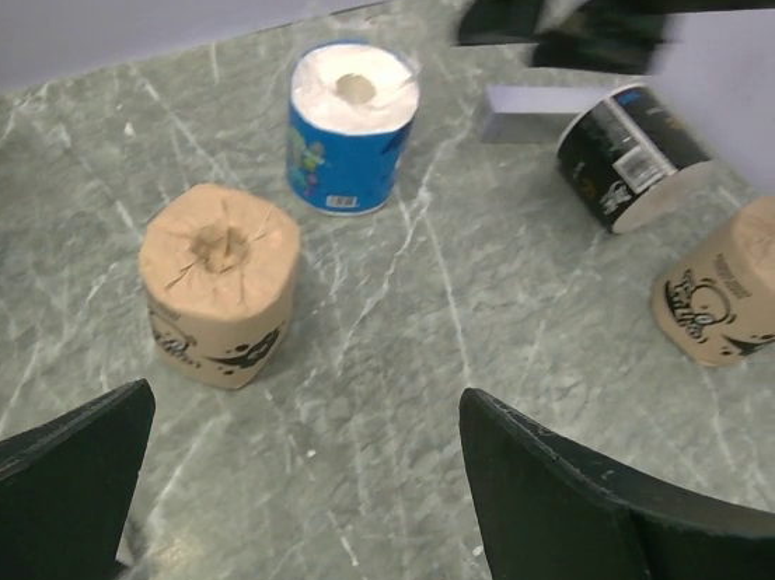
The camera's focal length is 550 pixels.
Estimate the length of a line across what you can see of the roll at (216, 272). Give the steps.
Physical size: about 14.1 cm
Opposite edges: (203, 380), (228, 188)
Apparent size = sqrt((228 - 203)^2 + (380 - 188)^2) = 194 px
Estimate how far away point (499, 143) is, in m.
0.589
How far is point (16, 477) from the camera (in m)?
0.085
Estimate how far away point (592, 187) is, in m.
0.530
